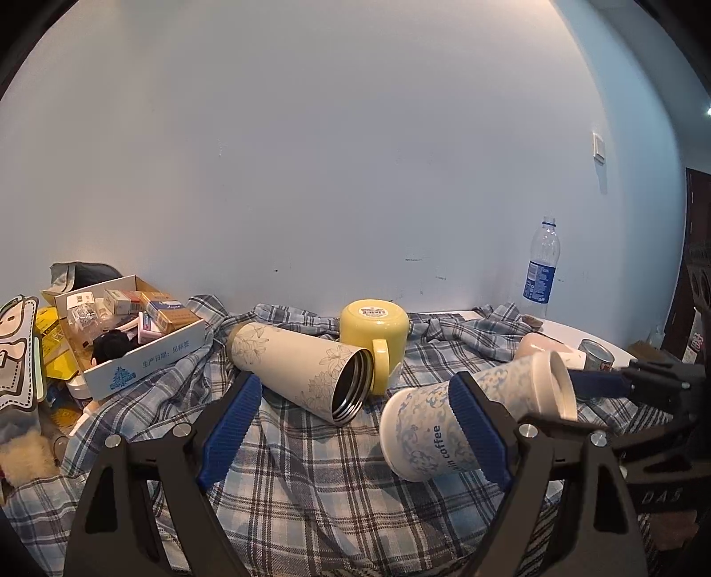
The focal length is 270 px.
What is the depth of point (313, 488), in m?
0.179
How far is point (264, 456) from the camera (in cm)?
21.2
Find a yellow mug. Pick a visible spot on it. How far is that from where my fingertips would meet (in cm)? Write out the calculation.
Where the fingertips would meet: pixel (354, 370), depth: about 13.1 cm
Yellow mug: pixel (373, 325), depth: about 29.7 cm
Forward = object depth - fingertip depth = 29.7 - 13.1 = 16.6 cm
Right of the fingertips: about 2.1 cm
Down from the fingertips: about -0.6 cm
Total distance = sqrt(forward^2 + right^2 + down^2) = sqrt(16.6^2 + 2.1^2 + (-0.6)^2) = 16.7 cm
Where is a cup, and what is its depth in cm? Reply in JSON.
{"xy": [322, 375], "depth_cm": 23.4}
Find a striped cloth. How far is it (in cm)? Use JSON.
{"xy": [309, 497], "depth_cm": 16.5}
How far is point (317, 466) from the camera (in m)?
0.210
